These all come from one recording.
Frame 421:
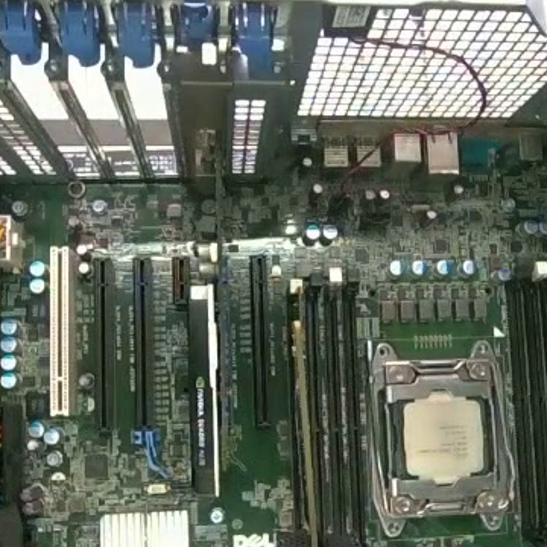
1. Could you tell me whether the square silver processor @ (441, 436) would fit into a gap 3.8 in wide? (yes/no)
yes
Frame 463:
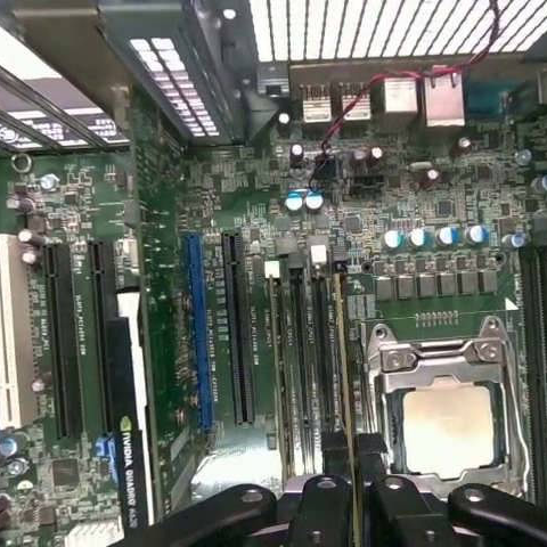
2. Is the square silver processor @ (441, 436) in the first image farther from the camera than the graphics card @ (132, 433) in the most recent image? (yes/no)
yes
